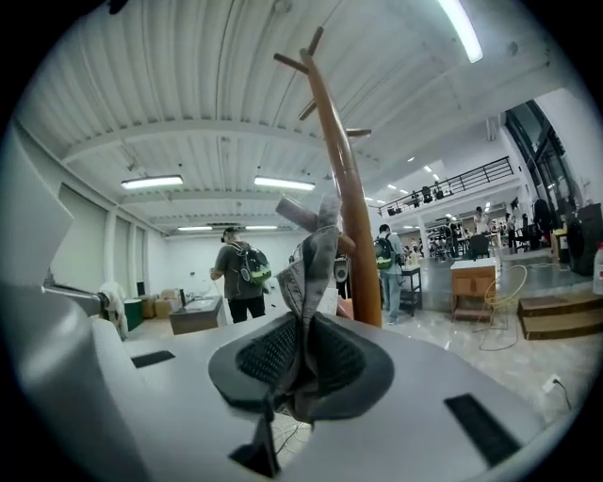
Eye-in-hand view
<question>Which sits further from the lens, the stand at (343, 179) or the point at (301, 144)? Use a full sentence.</question>
<answer>Seen from the camera, of the point at (301, 144) and the stand at (343, 179) the further one is the point at (301, 144).</answer>
<question>The point at (317, 178) and the point at (391, 142): which one is nearer to the camera? Use a full sentence.</question>
<answer>Between the point at (317, 178) and the point at (391, 142), the lens is nearest to the point at (391, 142).</answer>
<question>What's the straight distance from the point at (391, 142) over to the stand at (343, 179)? Use a full sentence.</question>
<answer>In the real scene, the point at (391, 142) and the stand at (343, 179) are separated by 3.05 m, point to point.</answer>
<question>If you measured straight from the point at (301, 144) to the point at (307, 173) with a ruler, what would you get? Use a full sentence.</question>
<answer>The Euclidean distance from the point at (301, 144) to the point at (307, 173) measures 1.12 m.</answer>
<question>Checking: how far is the point at (307, 173) from my camera right now? Use a full sentence.</question>
<answer>The point at (307, 173) is at a depth of 2.99 m.</answer>
<question>What's the range from the camera to the point at (194, 315)? Use a full sentence.</question>
<answer>Looking through the camera, the point at (194, 315) is about 1.19 m away.</answer>
<question>what's the real distance the point at (194, 315) to the point at (317, 178)
Use a full sentence.</question>
<answer>Going straight from the point at (194, 315) to the point at (317, 178) covers 3.42 m.</answer>
